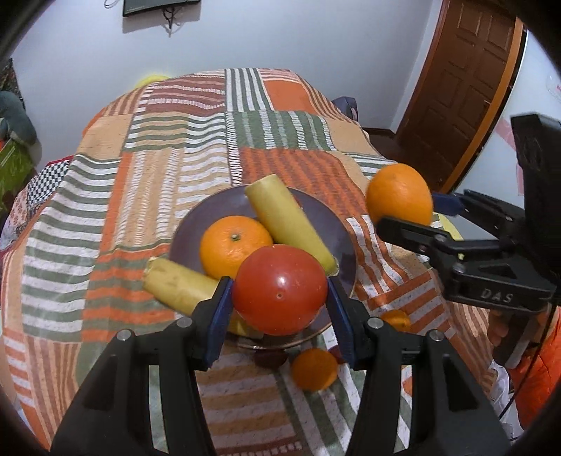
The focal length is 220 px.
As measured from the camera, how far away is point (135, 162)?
284 mm

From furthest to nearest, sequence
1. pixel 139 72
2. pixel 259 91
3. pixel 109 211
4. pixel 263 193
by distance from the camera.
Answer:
pixel 139 72, pixel 259 91, pixel 109 211, pixel 263 193

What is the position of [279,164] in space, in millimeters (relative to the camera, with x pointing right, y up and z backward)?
(-4, 100, -339)

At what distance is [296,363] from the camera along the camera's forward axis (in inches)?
5.65

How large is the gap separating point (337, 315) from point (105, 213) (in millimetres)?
309

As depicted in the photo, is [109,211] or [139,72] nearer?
[109,211]

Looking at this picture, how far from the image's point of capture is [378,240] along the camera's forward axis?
10.39 inches

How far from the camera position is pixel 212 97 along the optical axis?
1.362 feet

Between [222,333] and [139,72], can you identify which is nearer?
[222,333]

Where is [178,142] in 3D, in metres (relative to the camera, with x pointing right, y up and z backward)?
(-0.179, 0.146, -0.327)

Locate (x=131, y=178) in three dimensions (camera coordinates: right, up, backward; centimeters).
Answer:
(-23.0, 7.3, -26.8)

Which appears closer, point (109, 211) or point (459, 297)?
point (459, 297)

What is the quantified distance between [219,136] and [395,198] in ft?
1.02

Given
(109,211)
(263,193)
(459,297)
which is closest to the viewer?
(459,297)

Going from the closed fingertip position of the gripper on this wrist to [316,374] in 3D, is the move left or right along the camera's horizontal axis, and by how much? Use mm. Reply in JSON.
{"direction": "right", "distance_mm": 27}

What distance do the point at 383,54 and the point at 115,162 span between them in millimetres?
1911

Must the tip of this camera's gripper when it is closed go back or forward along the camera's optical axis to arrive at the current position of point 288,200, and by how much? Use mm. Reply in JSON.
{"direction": "forward", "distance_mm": 62}

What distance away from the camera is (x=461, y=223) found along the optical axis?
0.94m

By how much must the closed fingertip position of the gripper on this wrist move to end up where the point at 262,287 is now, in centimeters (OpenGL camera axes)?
(-0.8, 0.8, 3.8)

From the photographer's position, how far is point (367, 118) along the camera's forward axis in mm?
1722

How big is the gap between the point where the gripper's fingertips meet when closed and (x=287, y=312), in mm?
39

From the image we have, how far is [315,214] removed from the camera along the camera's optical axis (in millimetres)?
258

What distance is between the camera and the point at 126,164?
0.905ft

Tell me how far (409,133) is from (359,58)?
0.95 m

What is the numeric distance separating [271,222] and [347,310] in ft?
0.40

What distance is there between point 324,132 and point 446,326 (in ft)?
1.39

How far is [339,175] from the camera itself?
332mm
